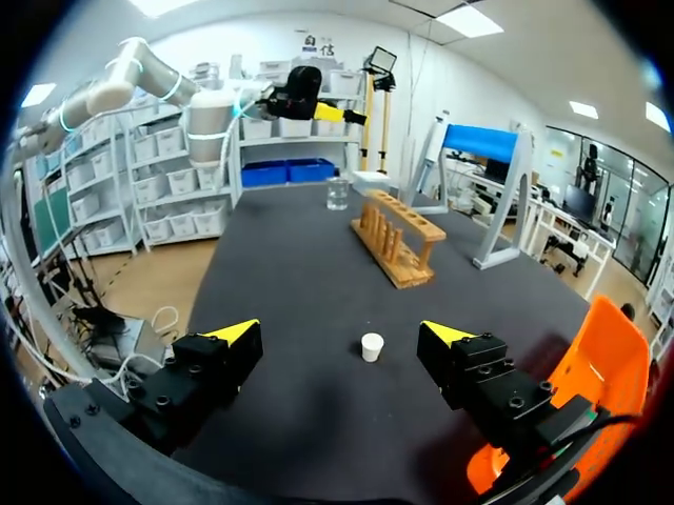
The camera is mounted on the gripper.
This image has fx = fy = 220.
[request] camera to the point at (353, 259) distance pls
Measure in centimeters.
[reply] I'd say 38.8 centimeters.
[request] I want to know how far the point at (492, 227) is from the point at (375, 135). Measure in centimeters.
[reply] About 242.5 centimeters.
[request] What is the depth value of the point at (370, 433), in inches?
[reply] Roughly 5.3 inches from the viewpoint.
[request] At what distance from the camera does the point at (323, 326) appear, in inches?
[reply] It's roughly 9.9 inches from the lens.
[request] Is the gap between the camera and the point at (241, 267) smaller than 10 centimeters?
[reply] No.
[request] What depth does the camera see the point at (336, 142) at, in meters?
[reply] Approximately 2.382 meters.
